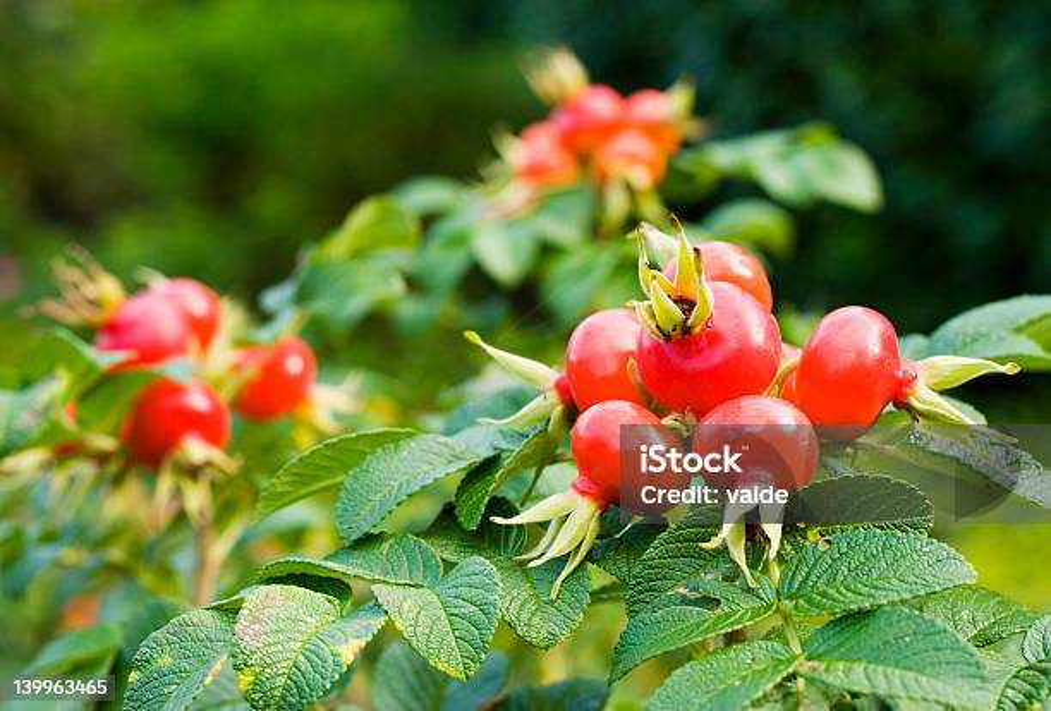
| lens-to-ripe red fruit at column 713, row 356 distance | 13.5 inches |
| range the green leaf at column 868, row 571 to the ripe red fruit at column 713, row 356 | 1.8 inches |
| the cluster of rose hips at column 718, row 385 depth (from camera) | 13.6 inches |
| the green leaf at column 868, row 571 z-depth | 12.8 inches |
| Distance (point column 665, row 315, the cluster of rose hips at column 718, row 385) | 0.6 inches |
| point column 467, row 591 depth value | 13.3 inches |
